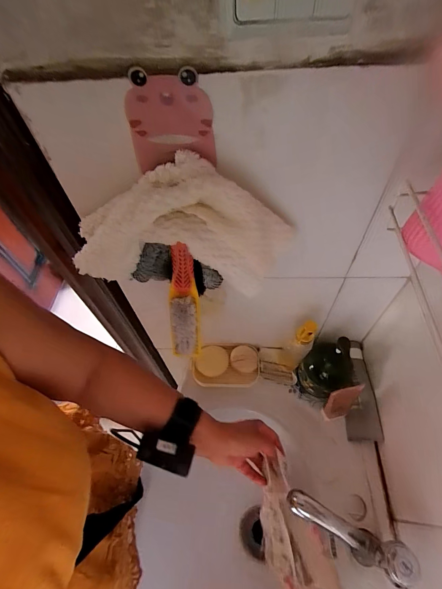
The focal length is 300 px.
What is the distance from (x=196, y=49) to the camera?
219 millimetres

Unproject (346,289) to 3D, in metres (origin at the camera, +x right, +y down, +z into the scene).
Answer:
(0.190, -0.007, 0.455)

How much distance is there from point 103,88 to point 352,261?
32.7 cm

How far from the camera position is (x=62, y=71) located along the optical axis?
0.769 ft

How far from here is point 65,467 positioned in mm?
258

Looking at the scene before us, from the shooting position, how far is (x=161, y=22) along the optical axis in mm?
211

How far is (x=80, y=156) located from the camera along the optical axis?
11.06 inches

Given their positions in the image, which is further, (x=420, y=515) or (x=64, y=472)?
(x=420, y=515)

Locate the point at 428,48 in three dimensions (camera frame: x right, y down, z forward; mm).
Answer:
(146, -173, 211)

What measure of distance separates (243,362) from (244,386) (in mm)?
46

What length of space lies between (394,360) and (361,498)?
22.3 cm

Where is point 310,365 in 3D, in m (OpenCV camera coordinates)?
(0.159, 0.127, 0.537)

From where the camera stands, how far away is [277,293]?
459 millimetres

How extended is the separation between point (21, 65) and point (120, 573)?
518 mm

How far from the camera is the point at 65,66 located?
0.233 metres

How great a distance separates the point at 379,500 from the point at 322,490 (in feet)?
0.275

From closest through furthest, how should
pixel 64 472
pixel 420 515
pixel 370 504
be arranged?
pixel 64 472
pixel 420 515
pixel 370 504

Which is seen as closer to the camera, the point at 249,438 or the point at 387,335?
the point at 249,438

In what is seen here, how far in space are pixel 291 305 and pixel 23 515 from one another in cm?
39.1

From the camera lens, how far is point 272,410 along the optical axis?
0.577m

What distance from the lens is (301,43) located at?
21.4 cm

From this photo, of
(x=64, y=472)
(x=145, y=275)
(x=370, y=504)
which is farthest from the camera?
(x=370, y=504)
